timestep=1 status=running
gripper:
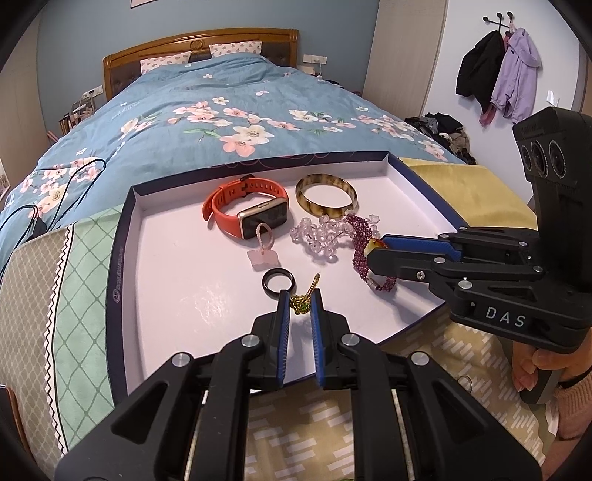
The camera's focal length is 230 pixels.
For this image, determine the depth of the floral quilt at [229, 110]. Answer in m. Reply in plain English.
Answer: 0.604 meters or so.
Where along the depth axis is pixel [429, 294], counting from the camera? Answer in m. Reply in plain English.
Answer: Approximately 0.161 meters.
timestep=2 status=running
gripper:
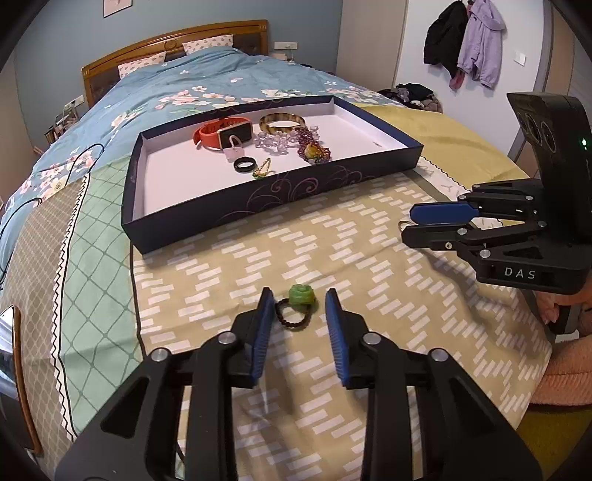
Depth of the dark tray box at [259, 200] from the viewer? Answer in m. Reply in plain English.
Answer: About 0.165 meters.
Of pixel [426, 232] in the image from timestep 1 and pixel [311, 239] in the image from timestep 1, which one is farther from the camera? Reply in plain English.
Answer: Pixel [426, 232] in the image from timestep 1 sits farther back.
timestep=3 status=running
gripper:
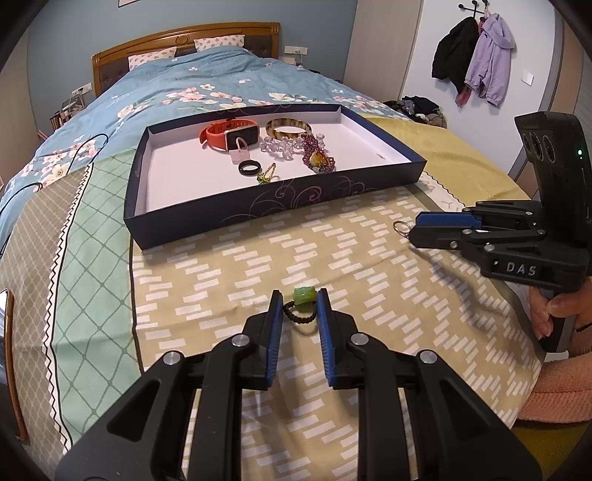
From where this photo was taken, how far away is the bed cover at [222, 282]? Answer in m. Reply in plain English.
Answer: 0.136 meters, roughly.
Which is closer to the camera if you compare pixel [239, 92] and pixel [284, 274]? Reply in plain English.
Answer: Pixel [284, 274], I think.
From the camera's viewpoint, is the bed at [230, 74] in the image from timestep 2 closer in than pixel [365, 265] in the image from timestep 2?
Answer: No
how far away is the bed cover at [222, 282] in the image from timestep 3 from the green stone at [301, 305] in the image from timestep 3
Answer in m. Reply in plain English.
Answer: My estimate is 0.052 meters.
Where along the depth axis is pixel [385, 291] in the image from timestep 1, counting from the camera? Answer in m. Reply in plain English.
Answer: Estimated at 0.160 meters.
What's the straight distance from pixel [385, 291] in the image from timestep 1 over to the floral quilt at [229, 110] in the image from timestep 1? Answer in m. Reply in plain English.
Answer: That's roughly 0.680 meters.
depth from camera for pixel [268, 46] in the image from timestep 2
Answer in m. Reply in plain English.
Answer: Roughly 1.666 meters.
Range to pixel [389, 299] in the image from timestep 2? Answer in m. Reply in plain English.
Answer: The camera is 0.133 meters from pixel [389, 299] in the image from timestep 2.
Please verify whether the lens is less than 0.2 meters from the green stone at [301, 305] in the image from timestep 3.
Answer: Yes
